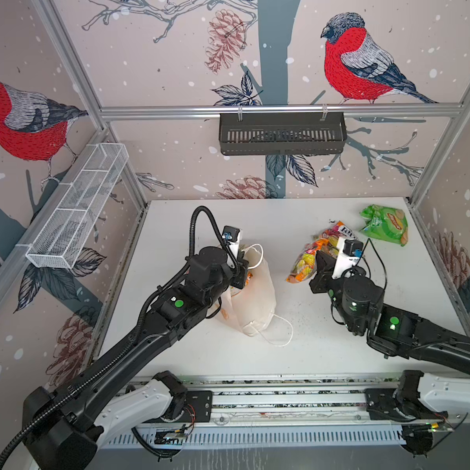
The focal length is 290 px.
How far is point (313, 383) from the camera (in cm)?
80.5
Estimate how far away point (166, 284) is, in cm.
56.3
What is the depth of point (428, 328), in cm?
51.0
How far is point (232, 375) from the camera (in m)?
0.813
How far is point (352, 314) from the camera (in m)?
0.528
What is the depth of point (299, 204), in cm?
124.9
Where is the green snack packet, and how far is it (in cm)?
(389, 224), 103.5 cm
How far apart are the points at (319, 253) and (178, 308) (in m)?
0.348
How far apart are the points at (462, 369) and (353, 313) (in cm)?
18.8
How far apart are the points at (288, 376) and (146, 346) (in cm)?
49.1
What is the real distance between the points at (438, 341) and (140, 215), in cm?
116.0
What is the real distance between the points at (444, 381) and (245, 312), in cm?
51.6
